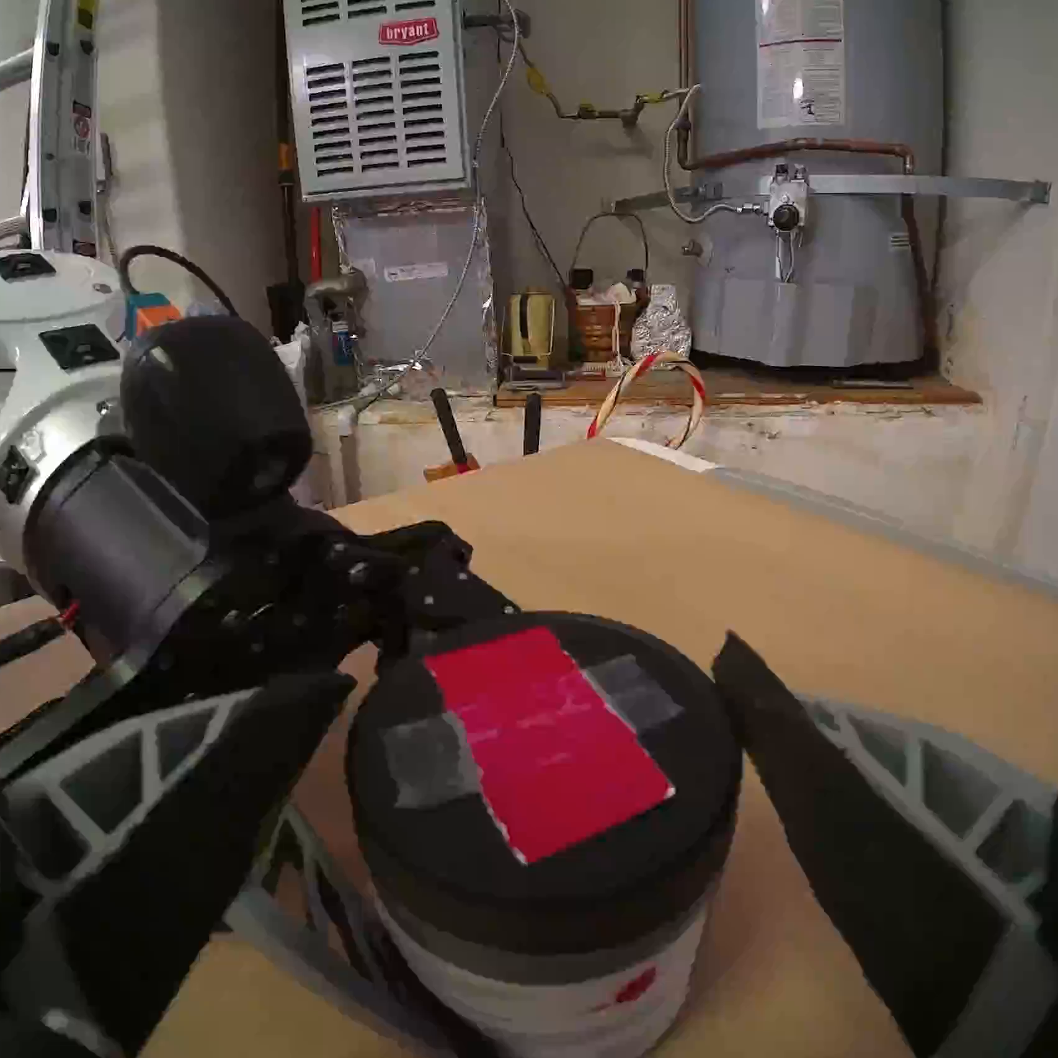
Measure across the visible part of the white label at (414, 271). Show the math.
Real size ≈ 15.6 cm
Edge pixels: (383, 275), (448, 268)
Size in the image = √((448 - 383)² + (275 - 268)²) = 65 px
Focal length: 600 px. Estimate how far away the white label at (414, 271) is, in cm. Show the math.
Depth = focal length × real size / size in the image = 600 × 15.6 / 65 = 144.0 cm
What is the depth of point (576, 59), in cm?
160.7
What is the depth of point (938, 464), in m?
1.320
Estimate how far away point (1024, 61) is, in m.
0.945
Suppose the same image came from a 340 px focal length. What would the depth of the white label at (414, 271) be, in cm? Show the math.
Depth = focal length × real size / size in the image = 340 × 15.6 / 65 = 81.6 cm
